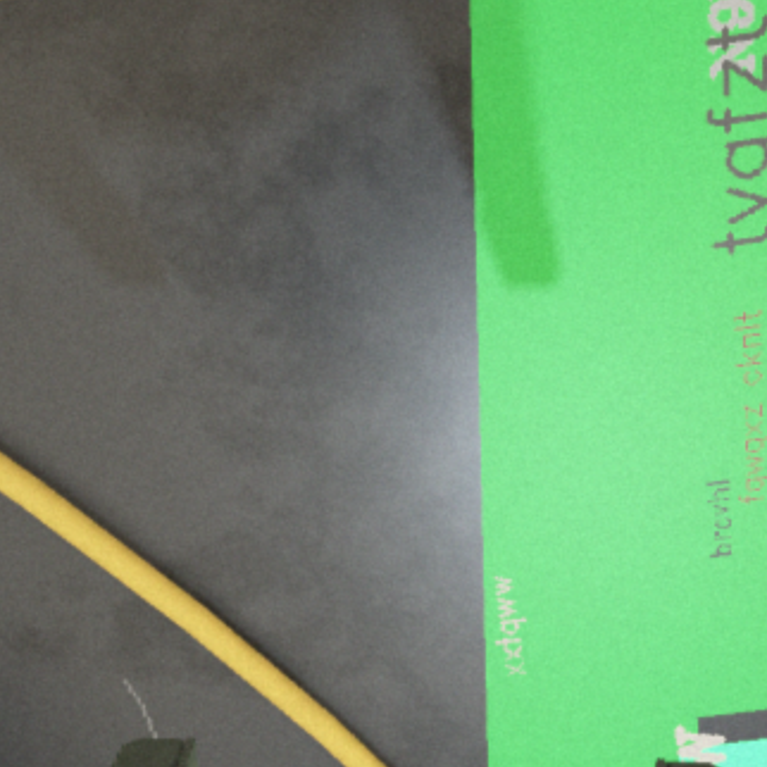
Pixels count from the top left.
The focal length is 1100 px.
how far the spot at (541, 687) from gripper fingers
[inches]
3.1 inches.
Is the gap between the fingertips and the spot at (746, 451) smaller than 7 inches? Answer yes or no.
Yes.
